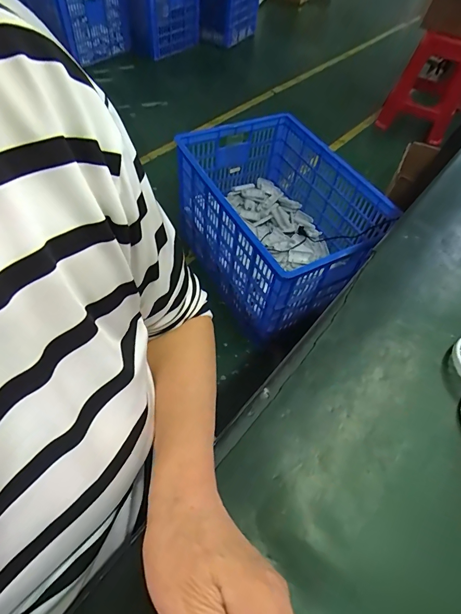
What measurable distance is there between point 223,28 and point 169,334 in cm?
205.0

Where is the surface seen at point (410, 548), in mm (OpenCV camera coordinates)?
(132, 178, 263)

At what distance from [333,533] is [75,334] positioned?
0.234m

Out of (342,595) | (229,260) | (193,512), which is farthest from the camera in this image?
(229,260)

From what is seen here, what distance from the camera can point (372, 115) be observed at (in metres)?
1.826

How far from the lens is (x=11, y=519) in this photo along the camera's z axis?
17.5 cm

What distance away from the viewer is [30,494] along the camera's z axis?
0.180 m

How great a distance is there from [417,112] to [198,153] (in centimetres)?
140.3

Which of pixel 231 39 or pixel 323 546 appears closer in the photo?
pixel 323 546

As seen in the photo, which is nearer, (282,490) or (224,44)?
(282,490)

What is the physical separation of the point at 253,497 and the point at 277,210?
120.1 centimetres

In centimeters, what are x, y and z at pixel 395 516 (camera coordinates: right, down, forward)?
(12.7, 16.1, 27.5)

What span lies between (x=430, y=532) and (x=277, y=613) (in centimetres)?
17.4

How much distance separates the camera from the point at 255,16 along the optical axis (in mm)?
1868

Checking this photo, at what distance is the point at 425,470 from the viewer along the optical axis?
30.2cm

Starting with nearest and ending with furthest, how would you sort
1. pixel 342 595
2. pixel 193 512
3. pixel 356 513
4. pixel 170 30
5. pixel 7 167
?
1. pixel 7 167
2. pixel 193 512
3. pixel 342 595
4. pixel 356 513
5. pixel 170 30

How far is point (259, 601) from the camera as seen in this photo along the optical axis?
0.532ft

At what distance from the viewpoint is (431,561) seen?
25.8 centimetres

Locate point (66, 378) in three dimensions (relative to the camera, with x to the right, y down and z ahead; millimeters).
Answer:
(-86, 38, 187)

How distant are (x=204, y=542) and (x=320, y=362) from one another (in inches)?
8.35

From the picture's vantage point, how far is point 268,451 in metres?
0.294

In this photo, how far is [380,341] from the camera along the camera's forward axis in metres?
0.380
